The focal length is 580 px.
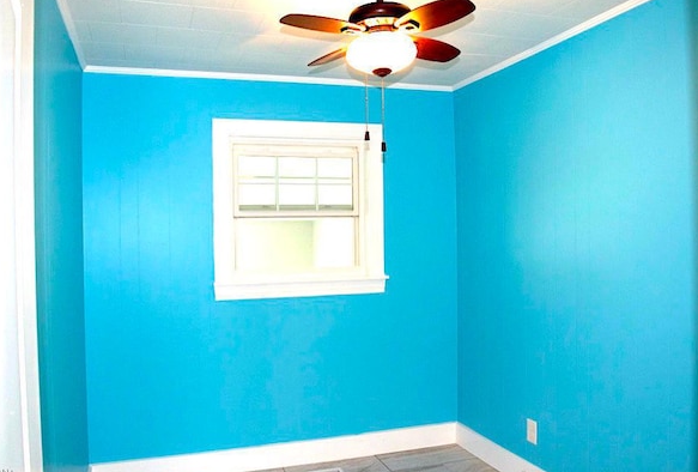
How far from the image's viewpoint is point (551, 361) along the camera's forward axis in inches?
127

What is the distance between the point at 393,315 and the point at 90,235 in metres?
2.01

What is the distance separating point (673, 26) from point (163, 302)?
3.03 meters

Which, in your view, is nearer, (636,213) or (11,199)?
(11,199)

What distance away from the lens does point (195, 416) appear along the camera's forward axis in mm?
3634

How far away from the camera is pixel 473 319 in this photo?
3.97 m

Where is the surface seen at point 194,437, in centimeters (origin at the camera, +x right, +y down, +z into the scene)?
(-97, 126, 363)

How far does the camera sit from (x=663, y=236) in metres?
2.52

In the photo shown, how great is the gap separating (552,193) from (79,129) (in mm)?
2681

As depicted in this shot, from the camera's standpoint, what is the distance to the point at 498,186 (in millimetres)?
3681

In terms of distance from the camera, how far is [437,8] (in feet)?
6.83

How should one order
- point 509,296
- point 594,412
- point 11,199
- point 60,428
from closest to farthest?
1. point 11,199
2. point 60,428
3. point 594,412
4. point 509,296

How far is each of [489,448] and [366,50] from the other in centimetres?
274

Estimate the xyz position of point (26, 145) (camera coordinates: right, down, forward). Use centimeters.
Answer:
(-78, -22, 141)

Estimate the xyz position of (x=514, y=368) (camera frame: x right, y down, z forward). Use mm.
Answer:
(998, 799, 3534)

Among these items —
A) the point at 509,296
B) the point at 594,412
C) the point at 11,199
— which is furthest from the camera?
the point at 509,296

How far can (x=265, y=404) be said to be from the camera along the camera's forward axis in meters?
3.77

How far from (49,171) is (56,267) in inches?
15.5

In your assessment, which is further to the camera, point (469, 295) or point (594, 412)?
point (469, 295)

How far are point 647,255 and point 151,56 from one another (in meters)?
2.77

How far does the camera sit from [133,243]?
3512mm

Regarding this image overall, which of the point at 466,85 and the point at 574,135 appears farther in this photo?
the point at 466,85

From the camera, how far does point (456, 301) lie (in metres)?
4.18
